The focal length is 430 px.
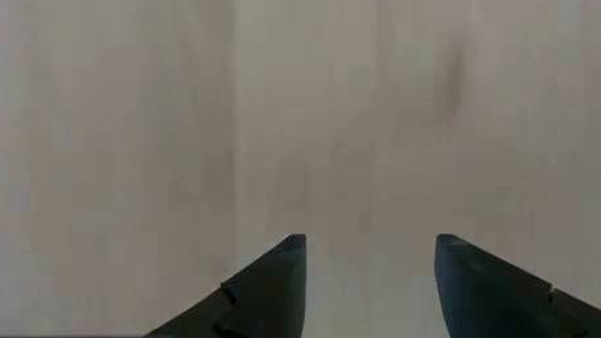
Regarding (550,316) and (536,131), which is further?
(536,131)

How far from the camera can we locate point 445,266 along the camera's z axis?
95 mm

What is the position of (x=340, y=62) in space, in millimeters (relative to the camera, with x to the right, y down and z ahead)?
(13, -34, 139)

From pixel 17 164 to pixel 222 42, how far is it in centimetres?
8.9

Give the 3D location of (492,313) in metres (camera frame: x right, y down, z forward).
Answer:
(0.034, 0.026, 0.074)

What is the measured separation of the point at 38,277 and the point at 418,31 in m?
0.162

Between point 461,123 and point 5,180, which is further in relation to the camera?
point 5,180

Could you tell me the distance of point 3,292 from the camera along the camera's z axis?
16.8cm

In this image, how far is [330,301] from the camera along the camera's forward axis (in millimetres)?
146

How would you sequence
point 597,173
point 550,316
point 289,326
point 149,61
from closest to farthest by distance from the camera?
point 550,316 → point 289,326 → point 597,173 → point 149,61

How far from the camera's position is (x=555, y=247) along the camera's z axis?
13.2 cm

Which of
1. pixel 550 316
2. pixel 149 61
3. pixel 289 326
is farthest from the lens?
pixel 149 61

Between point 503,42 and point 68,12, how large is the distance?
146 mm

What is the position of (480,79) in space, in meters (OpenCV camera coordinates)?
(0.057, -0.028, 0.132)

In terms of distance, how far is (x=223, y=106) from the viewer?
5.78 inches

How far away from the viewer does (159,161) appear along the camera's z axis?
0.152 m

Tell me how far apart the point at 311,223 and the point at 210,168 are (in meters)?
0.039

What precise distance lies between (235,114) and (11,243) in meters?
0.100

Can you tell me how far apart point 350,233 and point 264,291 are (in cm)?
7.3

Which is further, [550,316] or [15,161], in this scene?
[15,161]

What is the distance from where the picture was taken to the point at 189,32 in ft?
0.482

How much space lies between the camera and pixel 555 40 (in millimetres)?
127

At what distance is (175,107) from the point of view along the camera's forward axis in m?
0.150
